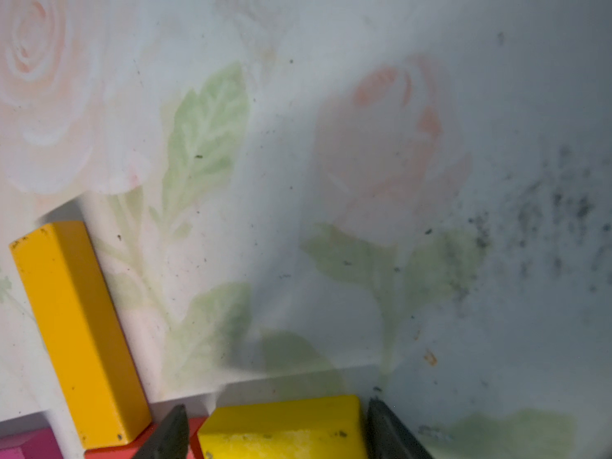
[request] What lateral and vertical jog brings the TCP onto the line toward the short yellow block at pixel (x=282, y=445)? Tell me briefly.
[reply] Just 0.0 centimetres right and 0.5 centimetres down.
